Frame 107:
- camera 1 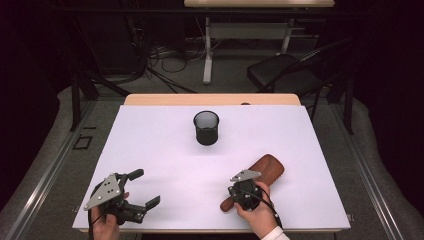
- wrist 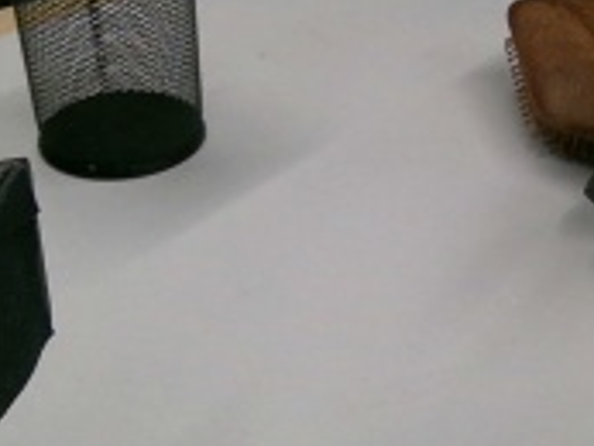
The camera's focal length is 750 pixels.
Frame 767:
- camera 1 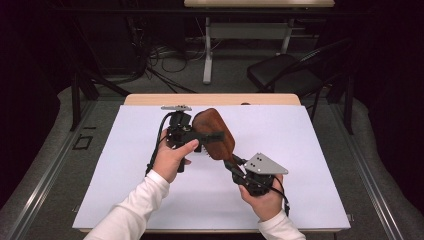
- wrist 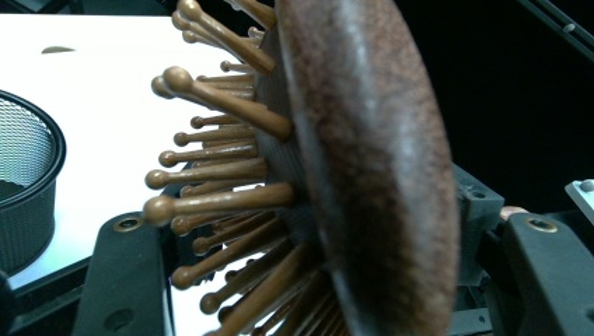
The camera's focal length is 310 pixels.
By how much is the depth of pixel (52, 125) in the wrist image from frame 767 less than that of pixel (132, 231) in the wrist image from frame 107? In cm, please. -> 14.5 centimetres
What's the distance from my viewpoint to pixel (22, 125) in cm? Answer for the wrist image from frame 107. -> 40.5 centimetres
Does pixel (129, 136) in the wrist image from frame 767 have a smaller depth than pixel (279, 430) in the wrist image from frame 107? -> No
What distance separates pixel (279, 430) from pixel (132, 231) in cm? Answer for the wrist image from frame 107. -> 12.5 centimetres
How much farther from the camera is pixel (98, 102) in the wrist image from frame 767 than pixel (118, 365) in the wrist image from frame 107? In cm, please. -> 6.3 centimetres
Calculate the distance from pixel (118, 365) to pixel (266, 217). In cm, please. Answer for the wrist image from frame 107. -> 10.0 centimetres
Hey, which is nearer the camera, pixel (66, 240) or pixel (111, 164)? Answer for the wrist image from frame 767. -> Pixel (66, 240)
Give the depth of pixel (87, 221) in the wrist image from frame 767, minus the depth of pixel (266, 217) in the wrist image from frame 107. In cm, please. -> -8.4 centimetres
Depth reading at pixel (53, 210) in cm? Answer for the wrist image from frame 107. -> 34.2 centimetres
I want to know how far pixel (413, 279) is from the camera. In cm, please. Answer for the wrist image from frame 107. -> 30.5 centimetres
